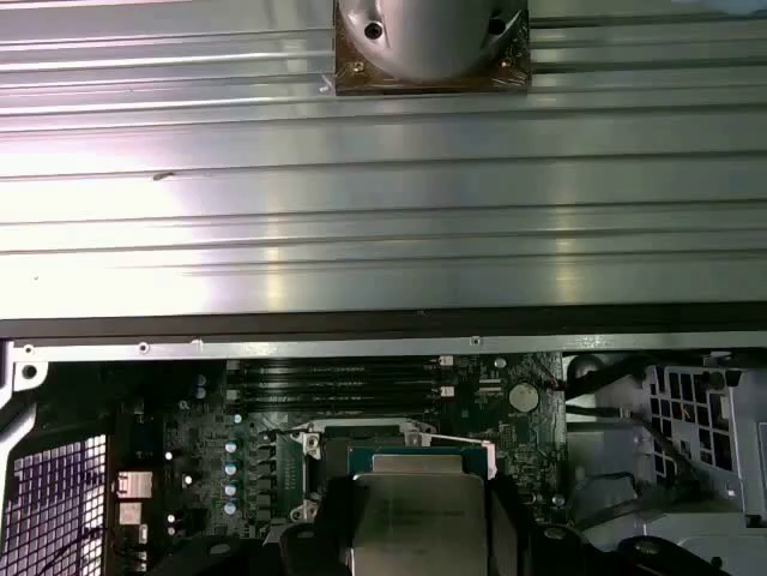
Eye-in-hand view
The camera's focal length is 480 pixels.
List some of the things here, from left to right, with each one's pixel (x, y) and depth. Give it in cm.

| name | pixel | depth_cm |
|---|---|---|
| green computer motherboard | [266, 438] | 33.3 |
| black RAM slot | [315, 407] | 33.8 |
| black RAM slot | [350, 395] | 33.7 |
| black RAM slot | [394, 378] | 33.7 |
| black RAM slot | [400, 388] | 33.6 |
| black RAM slot | [415, 361] | 33.7 |
| black cable | [585, 483] | 34.1 |
| black cable | [592, 382] | 34.5 |
| black cable | [686, 484] | 26.5 |

